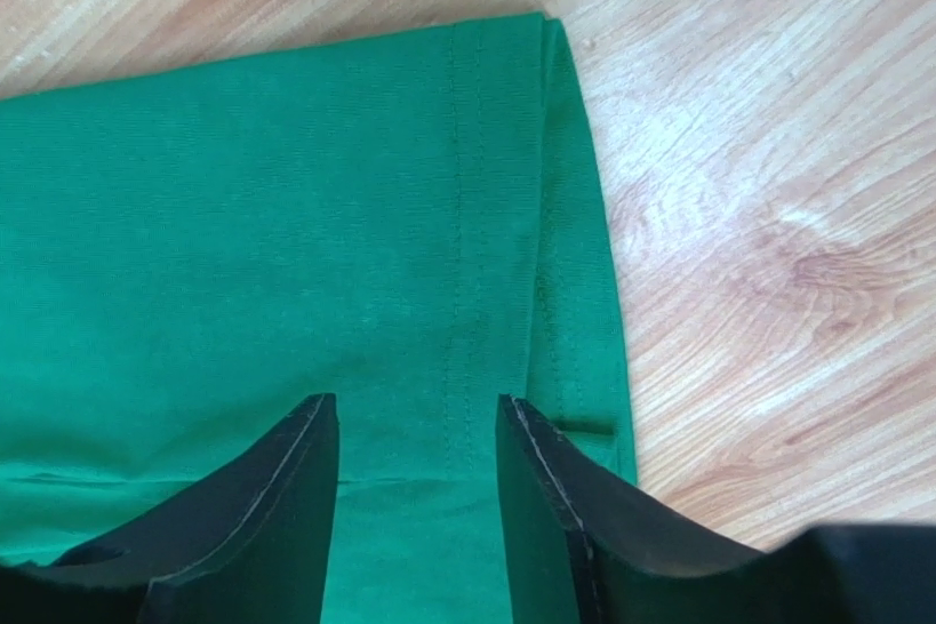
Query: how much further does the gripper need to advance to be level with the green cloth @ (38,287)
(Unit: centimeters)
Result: 5.8 cm more.
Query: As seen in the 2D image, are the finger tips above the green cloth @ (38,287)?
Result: No.
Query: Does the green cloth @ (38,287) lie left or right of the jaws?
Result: Hmm, left.
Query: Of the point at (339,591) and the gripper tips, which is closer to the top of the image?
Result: The gripper tips are nearer the top of the image than the point at (339,591).
